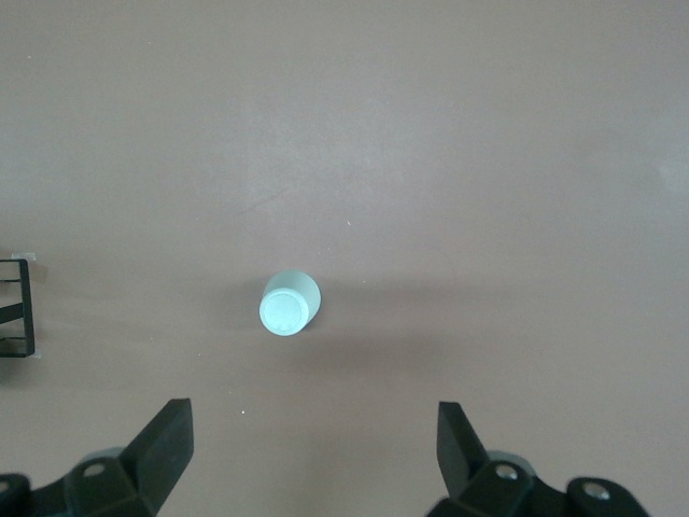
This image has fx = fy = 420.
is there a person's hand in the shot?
No, no hand visible.
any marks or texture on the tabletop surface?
It's mostly smooth and plain, with a few tiny light specks and soft shadows.
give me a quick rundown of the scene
A pale mint cup sits on a plain greyish-beige surface. Two black gripper fingers come in from the bottom edge, and part of a black frame-like object is visible at the left edge.
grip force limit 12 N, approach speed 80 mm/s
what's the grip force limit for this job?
12 N
Checking: how far is the mint cup at pixel 289,306 from my camera right now? Roughly is fine.
It's 47 cm away.
